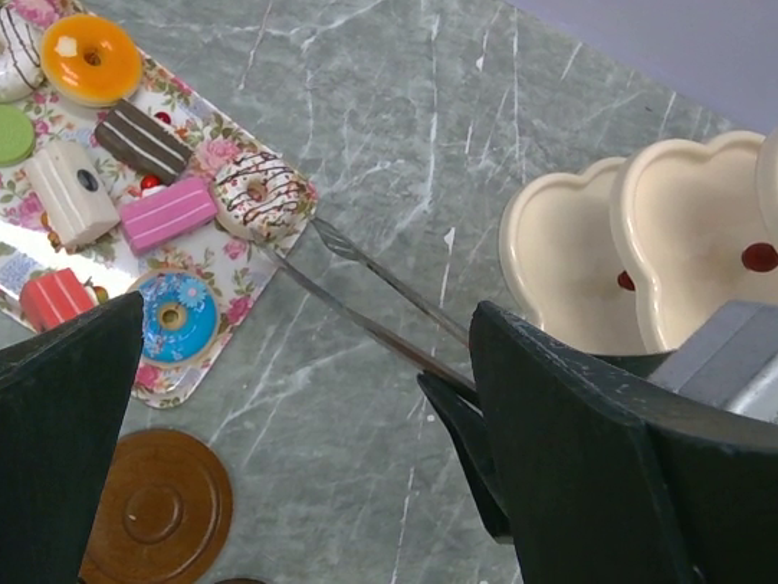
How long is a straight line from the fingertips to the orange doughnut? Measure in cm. 35.8
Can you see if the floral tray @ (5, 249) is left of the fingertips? yes
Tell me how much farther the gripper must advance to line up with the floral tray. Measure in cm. 15.9
